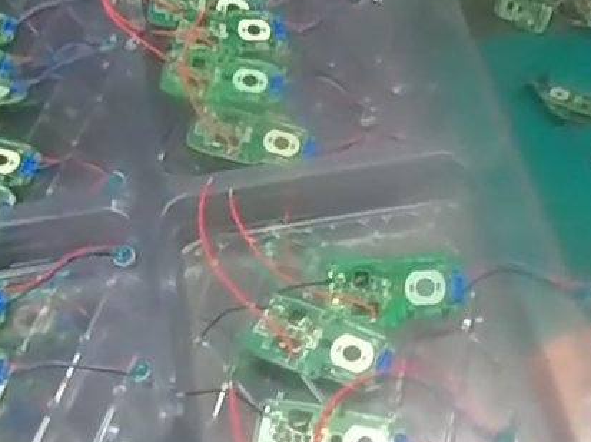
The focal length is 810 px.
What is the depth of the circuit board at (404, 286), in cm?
22.0
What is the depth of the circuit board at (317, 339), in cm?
21.4
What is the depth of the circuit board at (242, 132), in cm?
25.2
